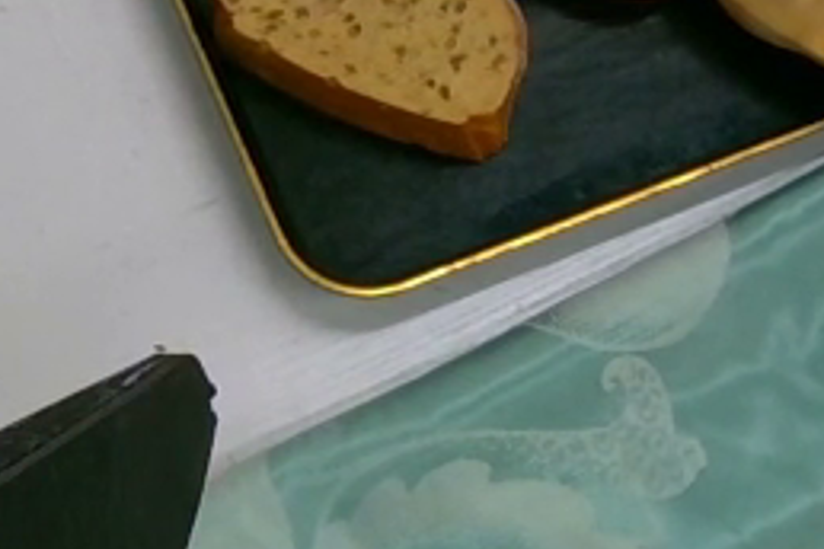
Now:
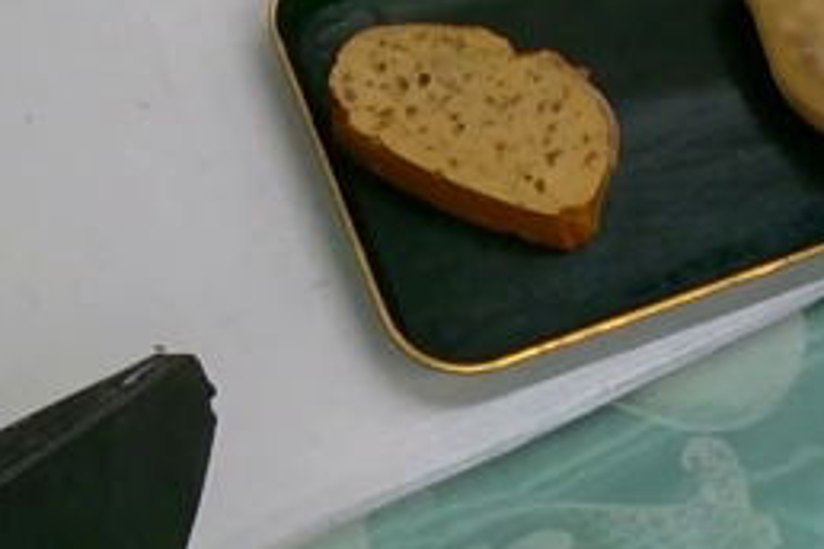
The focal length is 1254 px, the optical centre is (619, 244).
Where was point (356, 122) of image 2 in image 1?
[240, 26]
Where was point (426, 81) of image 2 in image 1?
out of view
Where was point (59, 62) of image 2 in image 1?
out of view
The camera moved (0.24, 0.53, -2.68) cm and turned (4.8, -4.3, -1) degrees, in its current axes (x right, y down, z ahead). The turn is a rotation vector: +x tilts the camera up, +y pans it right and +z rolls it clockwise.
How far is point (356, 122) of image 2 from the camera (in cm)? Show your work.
Same point in image 1: (240, 26)
Lens distortion: small
Without the rotation = (240, 26) rotated by (-4.8, 4.3, 1) degrees = (347, 131)
Parallax in x = 347 − 356 = -9 px, too small to triangulate
Depth by eye ≈ 45.0 cm
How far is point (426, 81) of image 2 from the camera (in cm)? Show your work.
Same point in image 1: out of view, so can't triangulate
Depth by eye ≈ 46.3 cm
